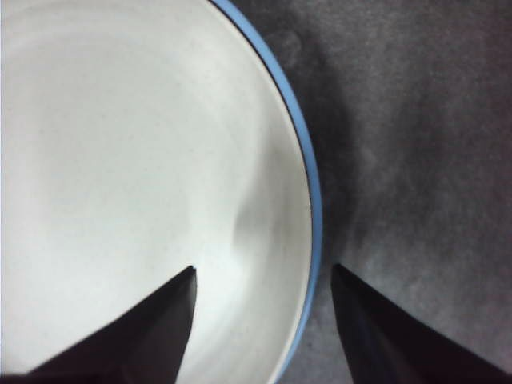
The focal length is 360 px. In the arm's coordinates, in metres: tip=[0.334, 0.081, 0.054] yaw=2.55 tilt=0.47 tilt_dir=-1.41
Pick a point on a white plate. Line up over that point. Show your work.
White plate: pixel (152, 154)
Going straight down, the gripper lands at: (276, 268)
Offset right in the picture ~ -0.060 m
Offset up in the picture ~ 0.044 m
Picture right, in the arm's axes = (cos(yaw), sin(yaw)) = (cos(2.55), sin(2.55)) = (-0.830, 0.558)
Picture up, in the arm's axes = (-sin(yaw), cos(yaw)) = (-0.558, -0.830)
Move = offset right * picture right + offset up * picture up = -0.060 * (-0.830, 0.558) + 0.044 * (-0.558, -0.830) = (0.025, -0.070) m
Target = tip + move = (0.334, 0.081) + (0.025, -0.070) = (0.359, 0.011) m
Length of the move = sqrt(0.025**2 + (-0.070)**2) = 0.074 m
Lined up already (within 0.02 m)? 0.074 >= 0.02, so no
